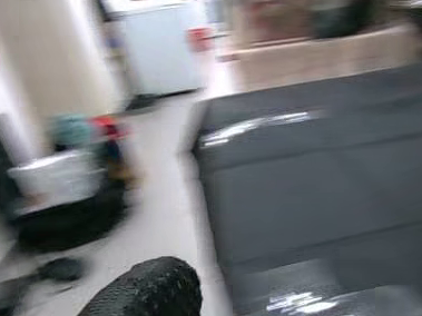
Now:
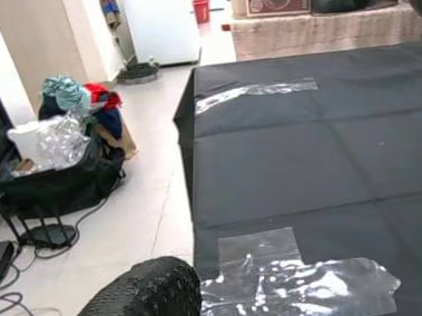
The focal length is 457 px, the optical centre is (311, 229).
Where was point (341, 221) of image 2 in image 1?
[364, 251]
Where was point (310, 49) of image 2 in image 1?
[312, 75]
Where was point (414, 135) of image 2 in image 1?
out of view
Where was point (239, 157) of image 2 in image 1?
[257, 190]
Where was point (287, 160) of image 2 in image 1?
[304, 191]
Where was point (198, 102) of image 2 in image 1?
[210, 136]
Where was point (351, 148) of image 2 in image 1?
[365, 175]
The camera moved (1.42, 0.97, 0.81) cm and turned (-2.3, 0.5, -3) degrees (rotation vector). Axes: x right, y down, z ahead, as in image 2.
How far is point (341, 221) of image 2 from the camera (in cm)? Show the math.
Same point in image 1: (364, 251)
Lens distortion: small
With the camera's turn undone = (364, 251) rotated by (2.3, -0.5, 3) degrees = (359, 235)
Disparity in x = 359 - 341 = 18 px
Pixels from centre = 359 - 311 = 48 px
Depth = (focal length * move right - pixels from centre * move ahead) / disparity = (457 * 1.42 - 48 * 0.81) / 18 = (648.94 - 38.88) / 18 = 610.06 / 18 = 33.9 cm
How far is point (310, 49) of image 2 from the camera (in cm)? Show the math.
Same point in image 1: (312, 75)
Lens distortion: small
With the camera's turn undone = (312, 75) rotated by (2.3, -0.5, 3) degrees = (317, 54)
Disparity in x = 317 - 310 = 7 px, too small to triangulate
Depth by eye: about 132.4 cm
